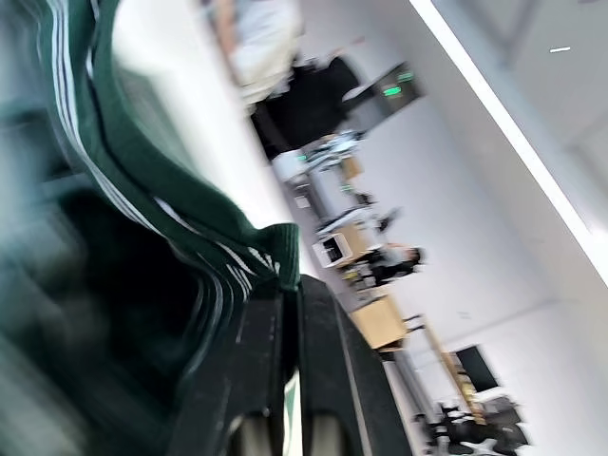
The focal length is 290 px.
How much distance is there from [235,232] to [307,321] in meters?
0.044

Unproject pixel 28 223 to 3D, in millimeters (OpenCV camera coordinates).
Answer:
(-127, -13, 133)

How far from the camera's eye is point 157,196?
0.105 meters

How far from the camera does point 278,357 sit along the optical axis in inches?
2.37

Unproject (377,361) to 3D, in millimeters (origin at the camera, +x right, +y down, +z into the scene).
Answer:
(17, 24, 62)

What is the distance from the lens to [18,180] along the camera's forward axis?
135mm

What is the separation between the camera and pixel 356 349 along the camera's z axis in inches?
2.49

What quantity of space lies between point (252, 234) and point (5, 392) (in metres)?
0.118

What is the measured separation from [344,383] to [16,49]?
226 millimetres

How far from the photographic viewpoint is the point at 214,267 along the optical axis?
0.111 metres

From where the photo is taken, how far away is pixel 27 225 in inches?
5.23

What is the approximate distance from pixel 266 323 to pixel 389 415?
3.1 centimetres

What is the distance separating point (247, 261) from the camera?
9.9cm

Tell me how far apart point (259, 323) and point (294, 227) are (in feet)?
0.102

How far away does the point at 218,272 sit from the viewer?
0.112 metres

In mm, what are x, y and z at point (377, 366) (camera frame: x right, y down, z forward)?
(16, 25, 61)

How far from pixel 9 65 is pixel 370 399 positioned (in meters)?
0.226

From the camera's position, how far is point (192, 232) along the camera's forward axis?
0.105 meters
